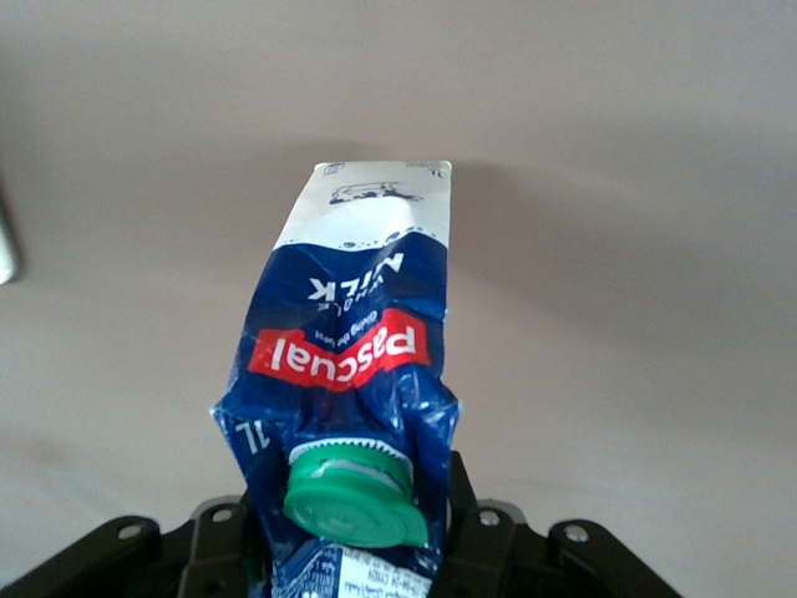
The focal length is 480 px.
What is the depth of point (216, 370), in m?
0.49
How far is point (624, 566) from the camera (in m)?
0.10
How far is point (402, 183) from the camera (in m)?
0.21
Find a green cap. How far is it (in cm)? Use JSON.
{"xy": [350, 492], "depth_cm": 10.4}
